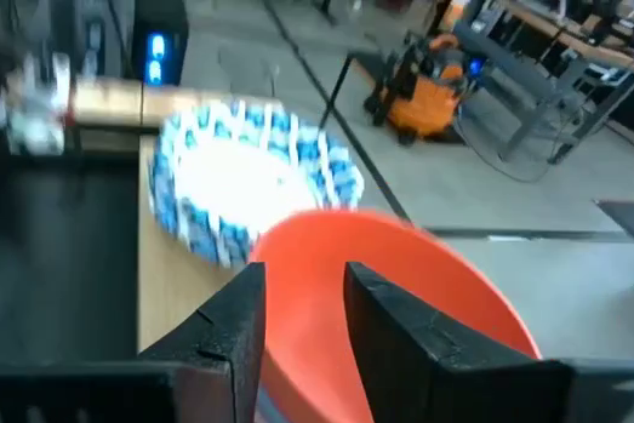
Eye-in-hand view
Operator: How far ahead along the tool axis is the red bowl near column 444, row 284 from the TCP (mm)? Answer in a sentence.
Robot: Ignoring sideways offset, the red bowl near column 444, row 284 is ahead of the fingertips along the approach axis by 103 mm.
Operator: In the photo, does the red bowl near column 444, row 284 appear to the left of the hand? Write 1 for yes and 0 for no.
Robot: 0
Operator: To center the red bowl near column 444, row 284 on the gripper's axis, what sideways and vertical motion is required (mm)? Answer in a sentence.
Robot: It's 85 mm right and 58 mm down in the gripper's frame.
